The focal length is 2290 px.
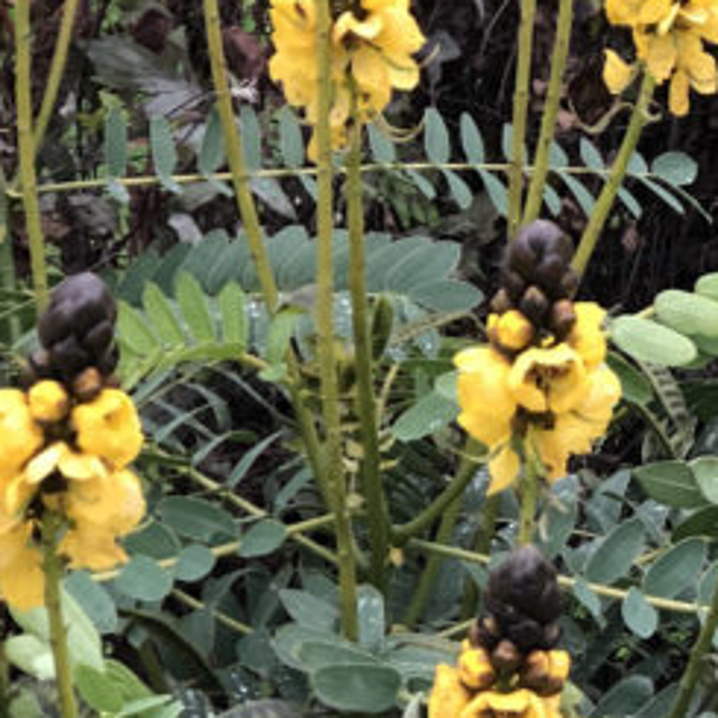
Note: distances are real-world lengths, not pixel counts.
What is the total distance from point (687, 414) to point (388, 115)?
2.36ft

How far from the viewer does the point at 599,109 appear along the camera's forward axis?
3130 mm

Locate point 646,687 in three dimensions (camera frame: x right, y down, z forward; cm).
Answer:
(20, 23, 162)

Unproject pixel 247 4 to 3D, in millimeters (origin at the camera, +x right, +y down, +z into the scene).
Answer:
(-153, -487, 3159)

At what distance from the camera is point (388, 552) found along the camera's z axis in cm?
174

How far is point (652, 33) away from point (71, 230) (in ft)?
3.91

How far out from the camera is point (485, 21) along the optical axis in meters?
3.24

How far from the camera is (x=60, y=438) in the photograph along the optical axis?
3.58ft

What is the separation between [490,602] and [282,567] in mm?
985

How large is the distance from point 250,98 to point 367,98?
0.99 metres

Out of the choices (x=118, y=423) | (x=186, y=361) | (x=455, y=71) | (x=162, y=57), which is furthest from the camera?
(x=455, y=71)

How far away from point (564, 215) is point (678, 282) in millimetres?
345

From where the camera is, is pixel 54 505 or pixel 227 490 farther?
pixel 227 490

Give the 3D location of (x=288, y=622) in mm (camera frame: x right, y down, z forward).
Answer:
(-57, 216, 1882)

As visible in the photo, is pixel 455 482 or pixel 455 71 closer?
pixel 455 482

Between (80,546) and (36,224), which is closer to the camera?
(80,546)

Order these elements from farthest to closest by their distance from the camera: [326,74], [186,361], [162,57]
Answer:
[162,57], [186,361], [326,74]

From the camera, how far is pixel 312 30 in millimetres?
1607

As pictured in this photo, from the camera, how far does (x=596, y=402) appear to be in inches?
48.8

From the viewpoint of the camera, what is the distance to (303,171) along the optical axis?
6.72 ft

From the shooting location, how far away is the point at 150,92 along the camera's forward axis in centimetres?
268

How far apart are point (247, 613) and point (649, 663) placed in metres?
0.35

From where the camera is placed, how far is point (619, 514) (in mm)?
2012
